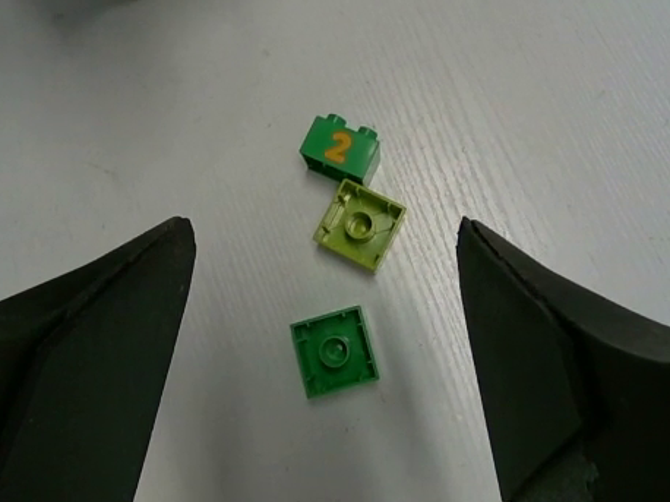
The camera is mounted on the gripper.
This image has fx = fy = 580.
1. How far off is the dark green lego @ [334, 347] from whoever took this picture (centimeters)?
Approx. 24.8 centimetres.
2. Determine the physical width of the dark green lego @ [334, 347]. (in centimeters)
Approx. 3.2 centimetres.
